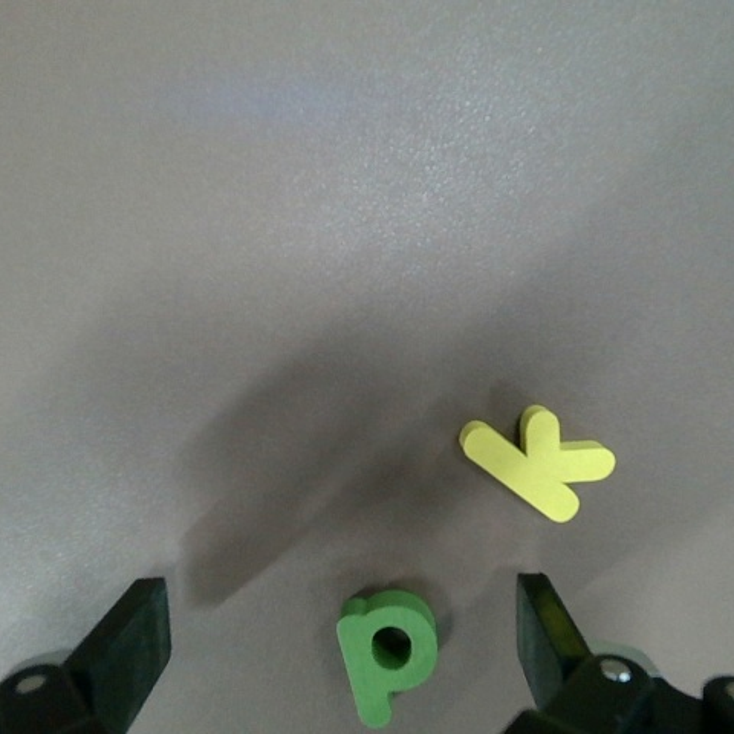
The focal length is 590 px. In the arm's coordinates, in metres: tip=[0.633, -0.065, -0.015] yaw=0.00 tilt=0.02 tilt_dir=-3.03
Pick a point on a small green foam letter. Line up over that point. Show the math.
Small green foam letter: at (387, 630)
Spot straight below the gripper: (343, 585)
Offset right in the picture ≈ 0.012 m
Offset up in the picture ≈ -0.008 m
Picture right, in the arm's axes = (cos(yaw), sin(yaw)) = (cos(0.00), sin(0.00)) = (1.000, 0.000)
Picture up, in the arm's axes = (-sin(yaw), cos(yaw)) = (0.000, 1.000)
Move = offset right * picture right + offset up * picture up = 0.012 * (1.000, 0.000) + (-0.008) * (0.000, 1.000) = (0.012, -0.008) m
Target = tip + move = (0.633, -0.065) + (0.012, -0.008) = (0.645, -0.073) m
Length of the move = sqrt(0.012^2 + (-0.008)^2) = 0.014 m
Already lined up (within 0.02 m)? 0.014 < 0.02, so yes
